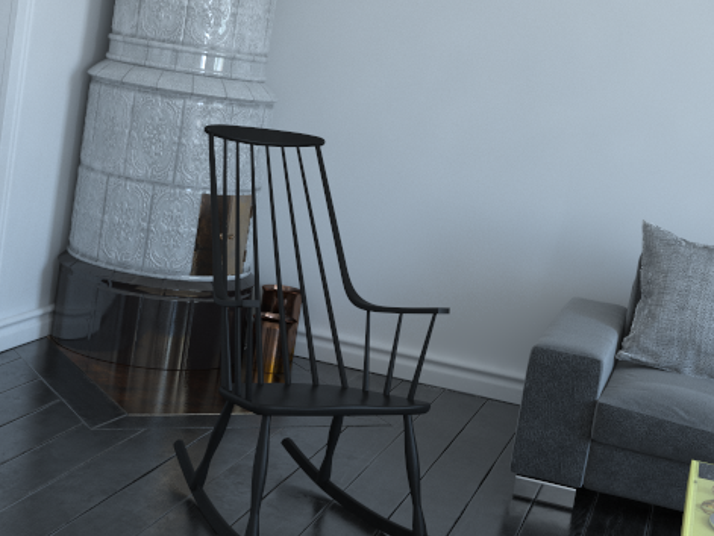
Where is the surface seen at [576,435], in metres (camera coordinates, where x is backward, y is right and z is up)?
(-4.04, 0.66, -0.50)

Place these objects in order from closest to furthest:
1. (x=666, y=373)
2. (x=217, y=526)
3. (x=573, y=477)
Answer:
(x=217, y=526)
(x=573, y=477)
(x=666, y=373)

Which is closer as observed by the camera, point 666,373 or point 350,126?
point 666,373

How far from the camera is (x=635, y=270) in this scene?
5.07m

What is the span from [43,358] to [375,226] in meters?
1.38

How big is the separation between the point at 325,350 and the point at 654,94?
1.65 metres

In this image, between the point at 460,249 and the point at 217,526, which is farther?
the point at 460,249

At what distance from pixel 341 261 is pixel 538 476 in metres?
0.91

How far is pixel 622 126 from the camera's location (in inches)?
198

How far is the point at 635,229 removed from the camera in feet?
16.6

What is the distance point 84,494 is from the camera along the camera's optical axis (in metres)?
3.62

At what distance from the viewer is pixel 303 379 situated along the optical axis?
5.13 meters

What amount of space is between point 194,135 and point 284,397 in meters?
1.62

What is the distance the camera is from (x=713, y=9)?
4876 millimetres

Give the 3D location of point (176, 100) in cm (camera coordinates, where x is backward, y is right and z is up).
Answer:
(-479, -65, 60)

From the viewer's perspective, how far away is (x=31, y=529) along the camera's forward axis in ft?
10.9

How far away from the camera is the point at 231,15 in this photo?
4.84m

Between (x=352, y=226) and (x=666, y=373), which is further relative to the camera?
(x=352, y=226)

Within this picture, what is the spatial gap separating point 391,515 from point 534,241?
166 cm

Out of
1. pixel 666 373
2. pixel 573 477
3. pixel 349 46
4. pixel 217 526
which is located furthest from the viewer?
pixel 349 46

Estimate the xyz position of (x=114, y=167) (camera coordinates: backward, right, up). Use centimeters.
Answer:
(-488, -89, 37)

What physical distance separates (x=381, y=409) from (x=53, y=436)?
1.15 metres

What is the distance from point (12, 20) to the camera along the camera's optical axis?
14.7 ft
